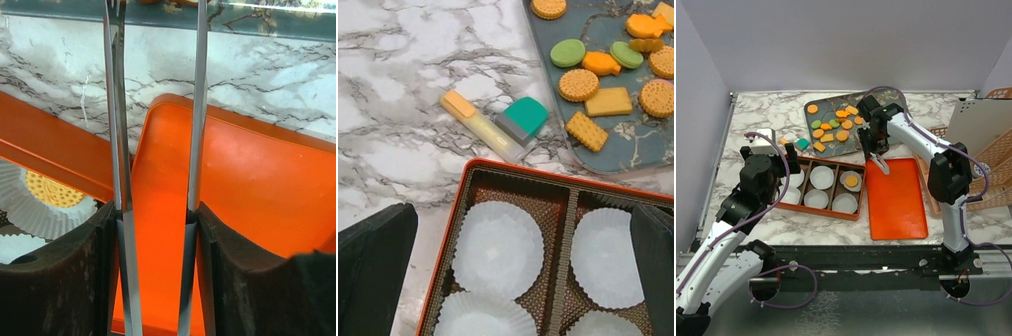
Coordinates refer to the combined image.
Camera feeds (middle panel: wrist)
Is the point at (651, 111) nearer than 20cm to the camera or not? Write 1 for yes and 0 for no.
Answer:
0
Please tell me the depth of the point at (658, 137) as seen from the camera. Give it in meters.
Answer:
0.448
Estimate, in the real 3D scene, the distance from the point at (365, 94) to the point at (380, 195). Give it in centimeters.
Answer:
13.1
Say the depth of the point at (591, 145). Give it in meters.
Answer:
0.425
